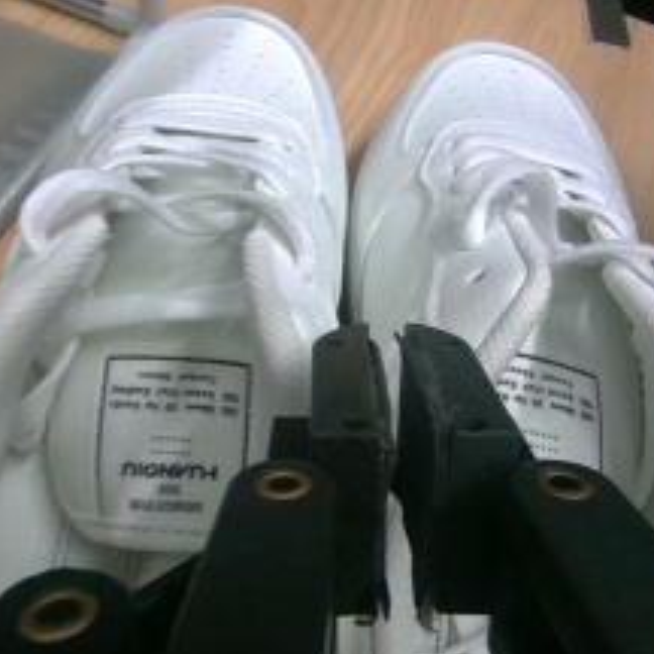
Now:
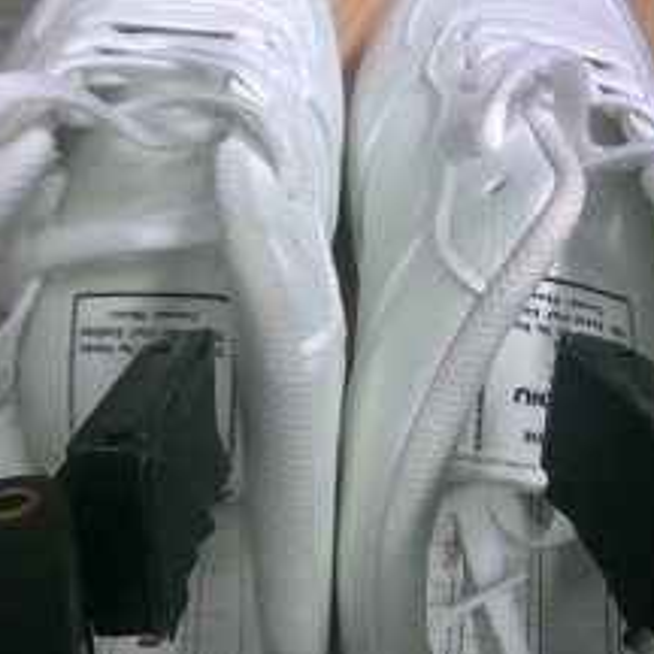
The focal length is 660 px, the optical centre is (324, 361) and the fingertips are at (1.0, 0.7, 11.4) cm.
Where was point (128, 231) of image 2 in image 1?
[162, 302]
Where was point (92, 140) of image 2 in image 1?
[129, 223]
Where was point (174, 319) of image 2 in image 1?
[195, 381]
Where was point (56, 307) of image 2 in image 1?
[90, 366]
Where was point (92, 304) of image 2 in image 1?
[122, 365]
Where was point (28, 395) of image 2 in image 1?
[57, 445]
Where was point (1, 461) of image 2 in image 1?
[25, 507]
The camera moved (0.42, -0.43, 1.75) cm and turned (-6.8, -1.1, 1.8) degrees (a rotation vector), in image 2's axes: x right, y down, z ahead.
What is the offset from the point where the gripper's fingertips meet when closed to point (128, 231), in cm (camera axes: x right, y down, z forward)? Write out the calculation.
In image 1: (162, 302)
Lens distortion: small
With the camera's turn undone = (162, 302) rotated by (6.8, 1.1, -1.8) degrees = (170, 227)
Shift in x = 170 - 128 = 42 px
Pixels from centre = 170 - 324 = -154 px
Depth = (focal length * move right - pixels from centre * move ahead) / shift = (660 * 0.42 - (-154) * 1.75) / 42 = (277.2 - (-269.5)) / 42 = 546.7 / 42 = 13.0 cm
Right of the camera = (x - centre x) * depth / focal length = (128 - 324) * 13.0 / 660 = -3.9 cm
Down from the camera = (y - centre y) * depth / focal length = (231 - 361) * 13.0 / 660 = -2.6 cm
From the fingertips = (right, down, depth) - fingertips = (-3.9, -2.6, 13.0) - (1.0, 0.7, 11.4) = (-4.9, -3.3, 1.6) cm
Between the fingers? no
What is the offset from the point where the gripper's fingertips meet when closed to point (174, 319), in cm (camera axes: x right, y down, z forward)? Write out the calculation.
In image 1: (195, 381)
Lens distortion: small
With the camera's turn undone = (195, 381) rotated by (6.8, 1.1, -1.8) degrees = (207, 306)
Shift in x = 207 - 174 = 33 px
Pixels from centre = 207 - 324 = -117 px
Depth = (focal length * move right - pixels from centre * move ahead) / shift = (660 * 0.42 - (-117) * 1.75) / 33 = (277.2 - (-204.75)) / 33 = 481.95 / 33 = 14.6 cm
Right of the camera = (x - centre x) * depth / focal length = (174 - 324) * 14.6 / 660 = -3.3 cm
Down from the camera = (y - centre y) * depth / focal length = (319 - 361) * 14.6 / 660 = -0.9 cm
From the fingertips = (right, down, depth) - fingertips = (-3.3, -0.9, 14.6) - (1.0, 0.7, 11.4) = (-4.3, -1.6, 3.2) cm
Between the fingers? no
